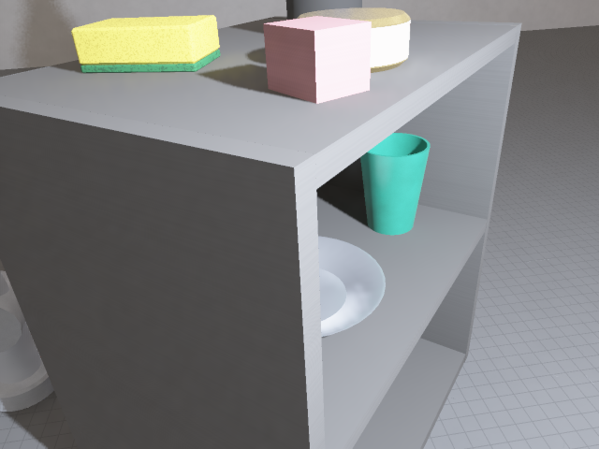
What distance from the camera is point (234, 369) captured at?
0.29 metres

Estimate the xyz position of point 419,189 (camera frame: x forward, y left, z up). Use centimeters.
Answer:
(56.8, -13.9, 4.1)

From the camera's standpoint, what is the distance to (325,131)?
24.0 centimetres

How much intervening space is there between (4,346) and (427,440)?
1.825 ft

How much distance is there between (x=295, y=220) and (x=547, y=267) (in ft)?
2.81

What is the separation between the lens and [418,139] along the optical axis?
22.68 inches

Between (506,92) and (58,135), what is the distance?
449mm

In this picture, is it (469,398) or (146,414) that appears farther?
(469,398)

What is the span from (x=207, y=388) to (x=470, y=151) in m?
0.42

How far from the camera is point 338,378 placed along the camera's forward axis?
1.298 ft

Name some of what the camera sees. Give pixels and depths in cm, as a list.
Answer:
- sponge [147,44]: 37.1 cm
- cup [394,181]: 54.4 cm
- block [318,57]: 27.2 cm

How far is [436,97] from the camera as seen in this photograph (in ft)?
1.10

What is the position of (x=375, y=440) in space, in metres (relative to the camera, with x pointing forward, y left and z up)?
(0.600, -0.093, -0.263)

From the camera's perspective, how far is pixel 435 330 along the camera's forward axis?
2.394 ft

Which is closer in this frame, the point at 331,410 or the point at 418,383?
the point at 331,410

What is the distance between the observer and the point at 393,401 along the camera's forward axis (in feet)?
2.13

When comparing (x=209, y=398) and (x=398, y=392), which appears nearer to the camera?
(x=209, y=398)

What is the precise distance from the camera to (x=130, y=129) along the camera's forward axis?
25.6 centimetres
